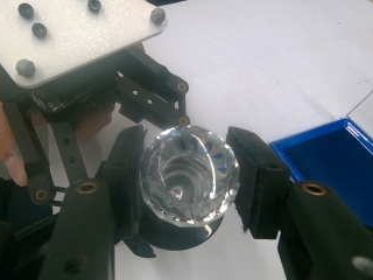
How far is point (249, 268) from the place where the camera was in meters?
0.18

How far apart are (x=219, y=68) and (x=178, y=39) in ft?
0.28

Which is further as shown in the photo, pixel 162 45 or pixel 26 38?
pixel 162 45

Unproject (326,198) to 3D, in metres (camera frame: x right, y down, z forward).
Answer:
(0.036, 0.015, 0.068)

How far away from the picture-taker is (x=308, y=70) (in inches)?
12.46

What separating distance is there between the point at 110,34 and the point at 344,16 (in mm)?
423

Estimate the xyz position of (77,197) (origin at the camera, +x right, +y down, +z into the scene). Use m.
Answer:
(-0.029, 0.015, 0.065)

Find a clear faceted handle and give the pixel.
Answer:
(189, 175)

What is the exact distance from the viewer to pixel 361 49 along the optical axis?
0.34m

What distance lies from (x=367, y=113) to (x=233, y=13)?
0.784 feet

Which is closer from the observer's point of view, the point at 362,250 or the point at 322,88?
the point at 362,250

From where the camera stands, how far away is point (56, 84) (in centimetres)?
11.9

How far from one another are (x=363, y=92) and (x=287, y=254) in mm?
289

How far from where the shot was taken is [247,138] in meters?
0.10

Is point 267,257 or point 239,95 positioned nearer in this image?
point 267,257

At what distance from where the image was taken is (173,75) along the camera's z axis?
158 mm

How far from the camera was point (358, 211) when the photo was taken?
198 millimetres

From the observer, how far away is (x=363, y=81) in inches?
11.98
